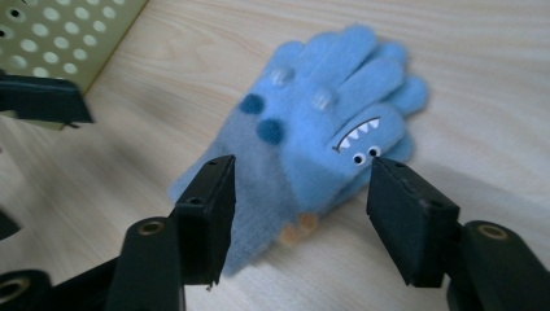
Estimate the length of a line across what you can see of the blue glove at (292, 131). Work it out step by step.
Physical size ≈ 7.5 cm
Opposite edges: (256, 83), (343, 200)
Apparent size = √((343 − 256)² + (200 − 83)²) = 146 px
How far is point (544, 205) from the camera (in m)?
0.10
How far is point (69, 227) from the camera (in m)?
0.22
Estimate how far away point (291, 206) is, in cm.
12.7
